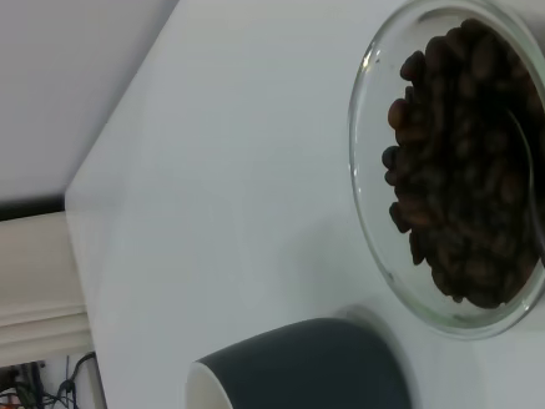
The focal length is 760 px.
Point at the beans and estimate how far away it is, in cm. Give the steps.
Position in the image: (459, 175)
Edge pixels: (448, 32), (488, 308)
Span in the image = sqrt((488 - 448)^2 + (308 - 32)^2) = 279 px
Physical span ≈ 7.2 cm
Distance = focal length * physical span / span in the image = 760 * 7.2 / 279 = 19.6 cm
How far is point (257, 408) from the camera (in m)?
0.321
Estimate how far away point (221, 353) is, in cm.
34.9
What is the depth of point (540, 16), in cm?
25.8
